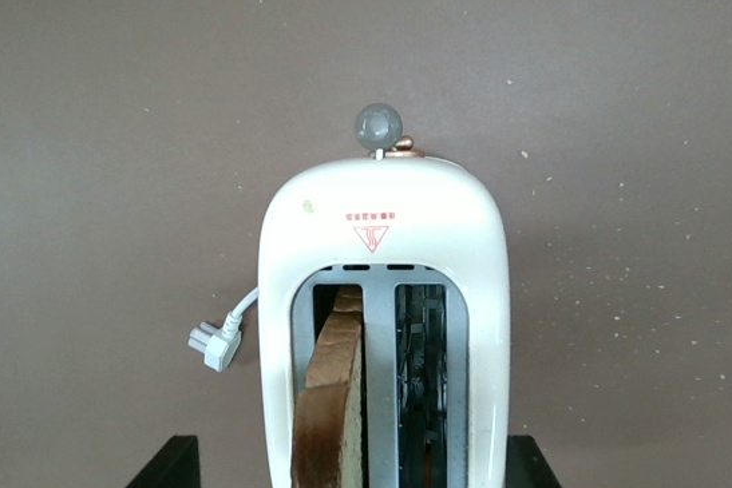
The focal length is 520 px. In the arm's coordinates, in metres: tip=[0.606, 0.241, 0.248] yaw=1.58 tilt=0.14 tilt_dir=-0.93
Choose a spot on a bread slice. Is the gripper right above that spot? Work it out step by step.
Bread slice: at (327, 412)
Spot straight below the gripper: (389, 339)
Gap right in the picture ≈ -0.017 m
Gap up in the picture ≈ -0.007 m
Picture right, in the arm's axes = (cos(yaw), sin(yaw)) = (cos(1.58), sin(1.58)) = (-0.009, 1.000)
Picture up, in the arm's axes = (-sin(yaw), cos(yaw)) = (-1.000, -0.009)
Move = gap right × picture right + gap up × picture up = -0.017 × (-0.009, 1.000) + (-0.007) × (-1.000, -0.009) = (0.007, -0.017) m
Target = tip + move = (0.606, 0.241) + (0.007, -0.017) = (0.613, 0.224) m
Distance to move = √(0.007² + (-0.017)²) = 0.018 m
Lined up (within 0.02 m)? 0.018 < 0.02, so yes
